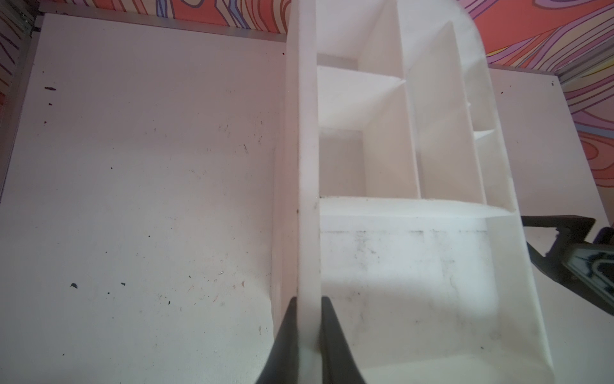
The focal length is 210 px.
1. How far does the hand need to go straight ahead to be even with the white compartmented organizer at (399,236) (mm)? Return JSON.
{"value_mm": 72}
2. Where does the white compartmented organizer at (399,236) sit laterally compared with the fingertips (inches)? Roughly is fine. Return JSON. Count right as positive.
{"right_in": 3}
